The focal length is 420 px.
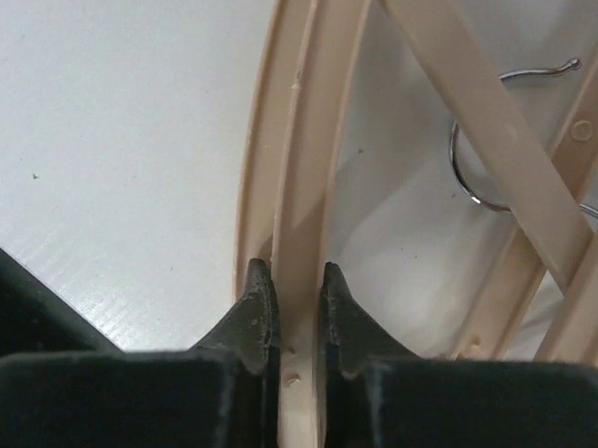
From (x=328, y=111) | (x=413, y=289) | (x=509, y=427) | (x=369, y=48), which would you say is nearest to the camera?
(x=509, y=427)

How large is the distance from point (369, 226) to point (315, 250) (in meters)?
0.05

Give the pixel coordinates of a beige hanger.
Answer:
[315,125]

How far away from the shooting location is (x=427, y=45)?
0.372 feet

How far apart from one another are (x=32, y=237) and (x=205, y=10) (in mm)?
107

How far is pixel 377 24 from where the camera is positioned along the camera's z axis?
0.453ft

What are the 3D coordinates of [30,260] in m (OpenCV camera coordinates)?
(-0.105, 0.014, 0.163)

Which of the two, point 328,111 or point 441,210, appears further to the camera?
point 441,210

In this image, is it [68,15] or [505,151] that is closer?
[505,151]

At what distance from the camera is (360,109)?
0.14m

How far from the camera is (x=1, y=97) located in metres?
0.15

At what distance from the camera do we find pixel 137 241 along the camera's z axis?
0.16 m

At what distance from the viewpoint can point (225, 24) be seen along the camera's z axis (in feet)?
0.46

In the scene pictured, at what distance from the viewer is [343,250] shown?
0.16m

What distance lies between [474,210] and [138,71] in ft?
0.43

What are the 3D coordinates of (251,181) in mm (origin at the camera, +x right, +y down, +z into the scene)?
(-17, -15, 147)

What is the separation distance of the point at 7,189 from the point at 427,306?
0.17m

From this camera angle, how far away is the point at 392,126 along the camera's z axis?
0.479ft
